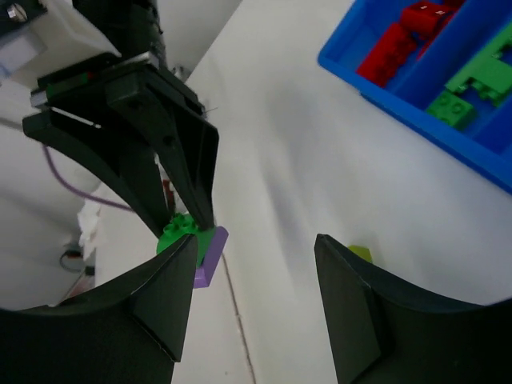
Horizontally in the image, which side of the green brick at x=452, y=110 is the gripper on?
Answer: Left
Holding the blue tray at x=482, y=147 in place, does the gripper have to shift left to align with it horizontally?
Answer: No
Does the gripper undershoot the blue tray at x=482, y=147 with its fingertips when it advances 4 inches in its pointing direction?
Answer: No
